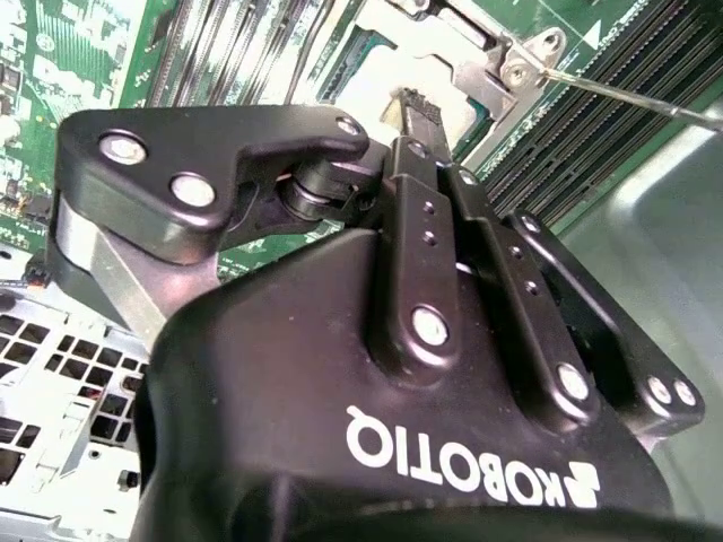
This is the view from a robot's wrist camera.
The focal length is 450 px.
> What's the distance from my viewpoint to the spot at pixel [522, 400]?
Around 6.8 cm
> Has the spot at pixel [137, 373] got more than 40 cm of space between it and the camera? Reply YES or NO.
NO
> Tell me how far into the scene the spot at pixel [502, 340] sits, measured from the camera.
Around 7.7 cm
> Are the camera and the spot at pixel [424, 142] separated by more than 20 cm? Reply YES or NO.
NO
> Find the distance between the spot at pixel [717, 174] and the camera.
Around 15.1 cm
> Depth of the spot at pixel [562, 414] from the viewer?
Around 6.4 cm
